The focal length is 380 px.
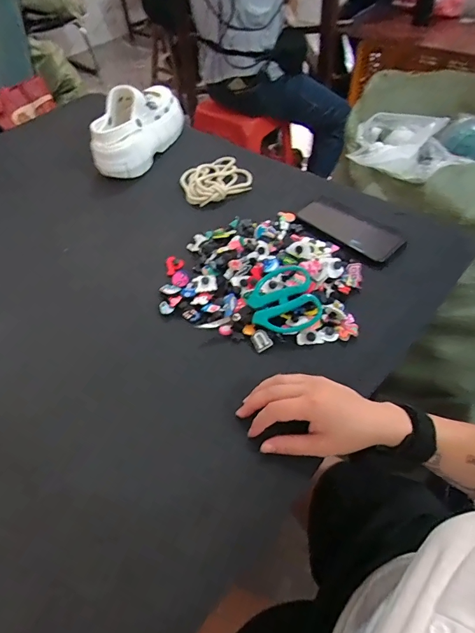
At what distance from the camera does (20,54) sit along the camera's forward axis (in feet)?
4.030

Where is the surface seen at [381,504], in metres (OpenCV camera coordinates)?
(0.216, 0.281, 0.572)

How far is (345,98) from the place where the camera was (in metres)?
1.709

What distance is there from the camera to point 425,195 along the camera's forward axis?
2.115 ft

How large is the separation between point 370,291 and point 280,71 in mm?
994

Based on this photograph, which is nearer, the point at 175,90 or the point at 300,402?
the point at 300,402

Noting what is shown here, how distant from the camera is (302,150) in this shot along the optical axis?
1954 mm

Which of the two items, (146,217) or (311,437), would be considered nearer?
(311,437)

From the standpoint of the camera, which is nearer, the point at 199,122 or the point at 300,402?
the point at 300,402

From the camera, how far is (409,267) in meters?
0.738

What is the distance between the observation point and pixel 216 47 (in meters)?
1.299

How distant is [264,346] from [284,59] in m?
1.383

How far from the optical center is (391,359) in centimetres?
86.3

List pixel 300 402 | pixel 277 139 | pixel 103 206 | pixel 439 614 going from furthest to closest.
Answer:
pixel 277 139, pixel 103 206, pixel 300 402, pixel 439 614

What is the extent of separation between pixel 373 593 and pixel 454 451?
8.46 inches

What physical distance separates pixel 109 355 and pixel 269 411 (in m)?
0.255

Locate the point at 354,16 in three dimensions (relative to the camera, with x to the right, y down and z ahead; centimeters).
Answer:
(66.7, -170.4, 216.6)

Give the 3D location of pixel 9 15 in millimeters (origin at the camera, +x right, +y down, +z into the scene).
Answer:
(-689, -911, 1155)

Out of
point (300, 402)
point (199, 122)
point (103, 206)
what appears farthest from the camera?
point (199, 122)

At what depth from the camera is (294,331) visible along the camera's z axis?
1.544 ft

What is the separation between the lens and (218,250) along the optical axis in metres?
0.566

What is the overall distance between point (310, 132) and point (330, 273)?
1.412 m

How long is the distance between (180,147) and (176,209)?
0.122m
